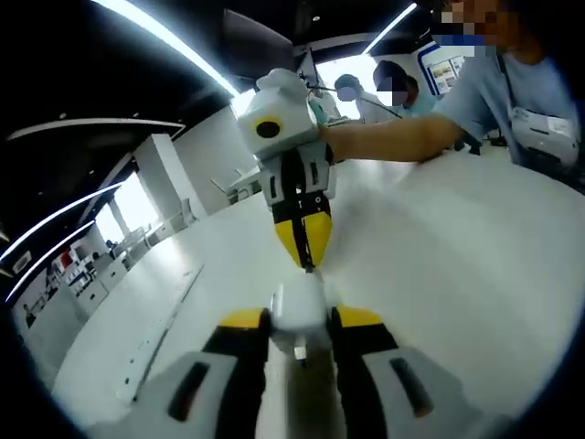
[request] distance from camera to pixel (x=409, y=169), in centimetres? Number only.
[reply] 32.1
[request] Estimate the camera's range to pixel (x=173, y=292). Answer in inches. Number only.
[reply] 10.3
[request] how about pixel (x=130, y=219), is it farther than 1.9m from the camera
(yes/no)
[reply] Yes
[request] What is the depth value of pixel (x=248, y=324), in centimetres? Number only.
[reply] 8.6
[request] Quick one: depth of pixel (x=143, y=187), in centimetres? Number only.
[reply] 374.3
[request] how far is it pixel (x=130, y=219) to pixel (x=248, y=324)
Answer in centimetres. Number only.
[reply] 592.4
